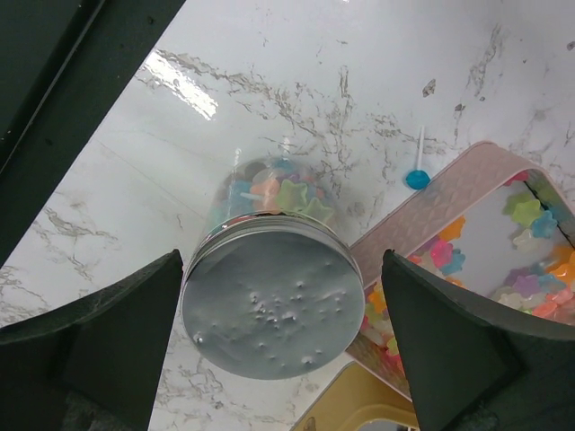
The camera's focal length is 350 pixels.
camera range to the surface at (278, 177)	21.8 centimetres
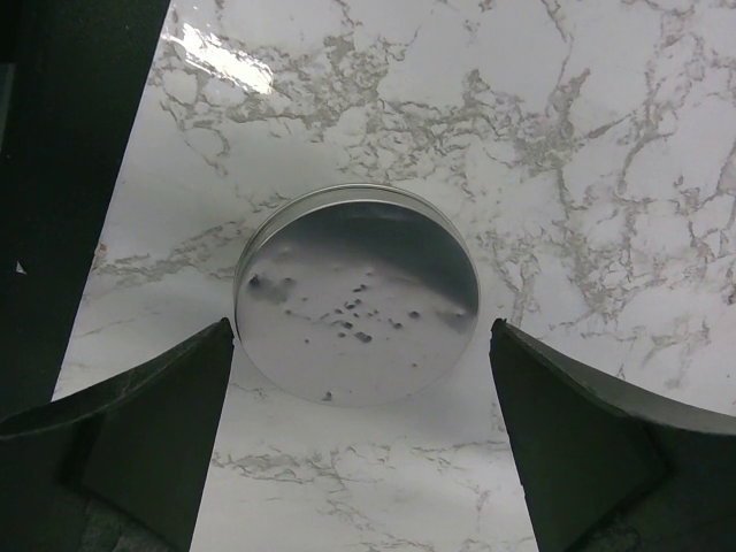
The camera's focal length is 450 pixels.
camera range to the surface at (596, 202)	15.7 centimetres
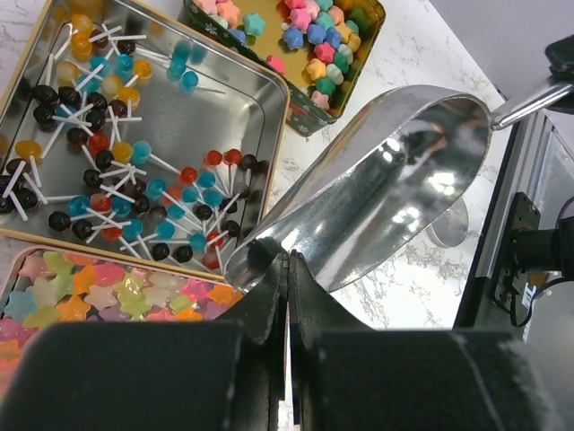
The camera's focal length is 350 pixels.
camera range to the surface at (549, 330)	58.5 centimetres
